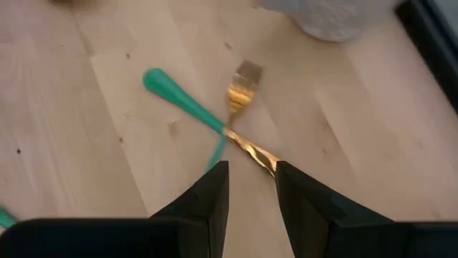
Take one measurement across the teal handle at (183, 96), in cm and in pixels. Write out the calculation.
Real span ≈ 8.1 cm
Edge pixels: (145, 74), (215, 116)
Span in pixels = sqrt((215 - 145)^2 + (116 - 74)^2) = 82 px
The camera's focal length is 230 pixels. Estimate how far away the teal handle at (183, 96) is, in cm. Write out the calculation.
Depth = focal length * real span / span in pixels = 230 * 8.1 / 82 = 22.7 cm
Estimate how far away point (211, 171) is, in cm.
9.1
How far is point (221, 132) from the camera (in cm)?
21.8
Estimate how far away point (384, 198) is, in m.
0.205
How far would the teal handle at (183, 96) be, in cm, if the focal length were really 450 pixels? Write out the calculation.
Depth = focal length * real span / span in pixels = 450 * 8.1 / 82 = 44.5 cm
